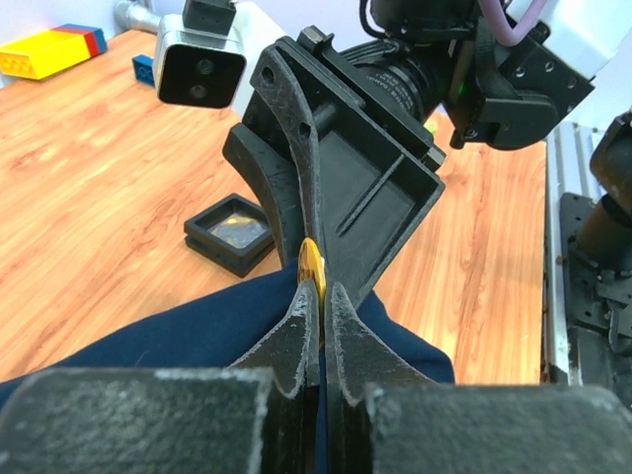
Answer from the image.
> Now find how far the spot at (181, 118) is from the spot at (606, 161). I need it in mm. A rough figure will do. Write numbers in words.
four hundred seventy-nine millimetres
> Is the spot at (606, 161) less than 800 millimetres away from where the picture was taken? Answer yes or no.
yes
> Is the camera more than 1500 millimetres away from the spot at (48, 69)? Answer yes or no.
no
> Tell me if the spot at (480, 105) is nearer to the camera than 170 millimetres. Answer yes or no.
no
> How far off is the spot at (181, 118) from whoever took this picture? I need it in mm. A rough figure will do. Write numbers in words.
five hundred fifty-eight millimetres
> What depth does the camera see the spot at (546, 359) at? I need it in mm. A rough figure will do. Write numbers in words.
three hundred fifty-nine millimetres
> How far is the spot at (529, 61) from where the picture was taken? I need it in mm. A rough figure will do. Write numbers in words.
two hundred forty-one millimetres
